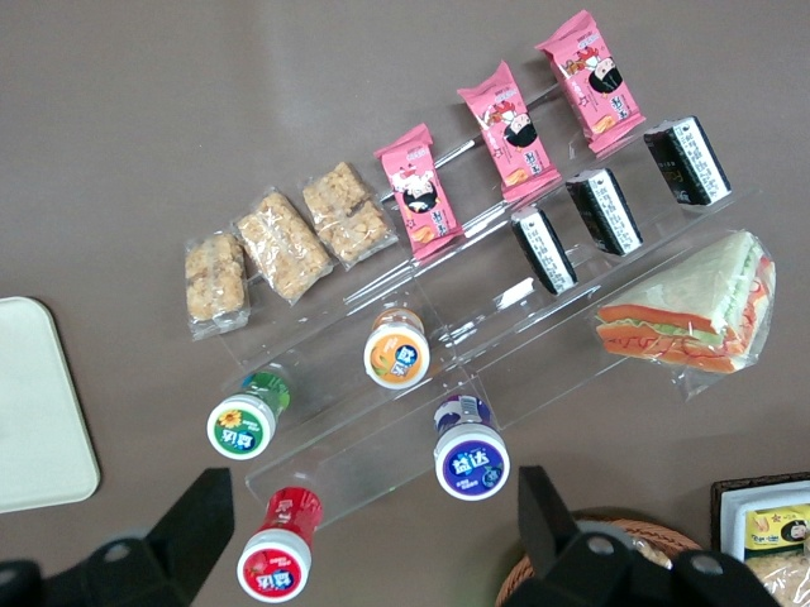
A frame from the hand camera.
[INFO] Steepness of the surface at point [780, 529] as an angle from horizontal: 7 degrees
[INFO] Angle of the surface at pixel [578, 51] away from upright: 84 degrees
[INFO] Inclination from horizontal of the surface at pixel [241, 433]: 4 degrees
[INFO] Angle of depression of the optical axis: 79 degrees
